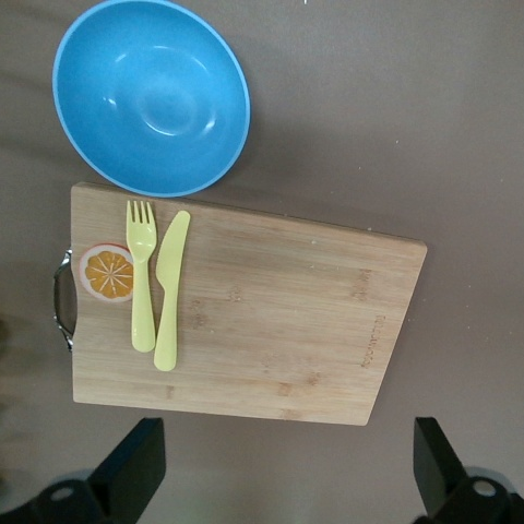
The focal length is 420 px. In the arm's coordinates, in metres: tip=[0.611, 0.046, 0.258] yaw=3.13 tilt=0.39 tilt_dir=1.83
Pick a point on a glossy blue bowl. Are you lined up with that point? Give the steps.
Glossy blue bowl: at (152, 98)
Going straight down, the gripper lands at: (273, 209)
Gap right in the picture ≈ -0.090 m
Gap up in the picture ≈ 0.102 m
Picture right, in the arm's axes = (cos(yaw), sin(yaw)) = (cos(3.13), sin(3.13)) = (-1.000, 0.012)
Picture up, in the arm's axes = (-sin(yaw), cos(yaw)) = (-0.012, -1.000)
Move = gap right · picture right + gap up · picture up = -0.090 · (-1.000, 0.012) + 0.102 · (-0.012, -1.000) = (0.089, -0.103) m
Goal = tip + move = (0.611, 0.046) + (0.089, -0.103) = (0.700, -0.057) m
Distance to move = √(0.089² + (-0.103)²) = 0.136 m
Lined up (within 0.02 m)? 0.136 ≥ 0.02, so no
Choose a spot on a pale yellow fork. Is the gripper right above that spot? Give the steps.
Pale yellow fork: at (140, 221)
Going straight down, the gripper lands at: (273, 209)
Gap right in the picture ≈ -0.118 m
Gap up in the picture ≈ 0.002 m
Picture right, in the arm's axes = (cos(yaw), sin(yaw)) = (cos(3.13), sin(3.13)) = (-1.000, 0.012)
Picture up, in the arm's axes = (-sin(yaw), cos(yaw)) = (-0.012, -1.000)
Move = gap right · picture right + gap up · picture up = -0.118 · (-1.000, 0.012) + 0.002 · (-0.012, -1.000) = (0.118, -0.003) m
Goal = tip + move = (0.611, 0.046) + (0.118, -0.003) = (0.729, 0.043) m
Distance to move = √(0.118² + (-0.003)²) = 0.118 m
Lined up (within 0.02 m)? 0.118 ≥ 0.02, so no
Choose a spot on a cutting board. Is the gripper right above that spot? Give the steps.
Cutting board: at (293, 305)
Going straight down, the gripper lands at: (273, 209)
Gap right in the picture ≈ 0.013 m
Gap up in the picture ≈ -0.097 m
Picture right, in the arm's axes = (cos(yaw), sin(yaw)) = (cos(3.13), sin(3.13)) = (-1.000, 0.012)
Picture up, in the arm's axes = (-sin(yaw), cos(yaw)) = (-0.012, -1.000)
Move = gap right · picture right + gap up · picture up = 0.013 · (-1.000, 0.012) + (-0.097) · (-0.012, -1.000) = (-0.012, 0.097) m
Goal = tip + move = (0.611, 0.046) + (-0.012, 0.097) = (0.599, 0.143) m
Distance to move = √((-0.012)² + 0.097²) = 0.098 m
Lined up (within 0.02 m)? 0.098 ≥ 0.02, so no
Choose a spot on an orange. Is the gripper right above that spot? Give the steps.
Orange: at (106, 262)
Going straight down, the gripper lands at: (273, 209)
Gap right in the picture ≈ -0.156 m
Gap up in the picture ≈ -0.035 m
Picture right, in the arm's axes = (cos(yaw), sin(yaw)) = (cos(3.13), sin(3.13)) = (-1.000, 0.012)
Picture up, in the arm's axes = (-sin(yaw), cos(yaw)) = (-0.012, -1.000)
Move = gap right · picture right + gap up · picture up = -0.156 · (-1.000, 0.012) + (-0.035) · (-0.012, -1.000) = (0.156, 0.033) m
Goal = tip + move = (0.611, 0.046) + (0.156, 0.033) = (0.767, 0.079) m
Distance to move = √(0.156² + 0.033²) = 0.159 m
Lined up (within 0.02 m)? 0.159 ≥ 0.02, so no
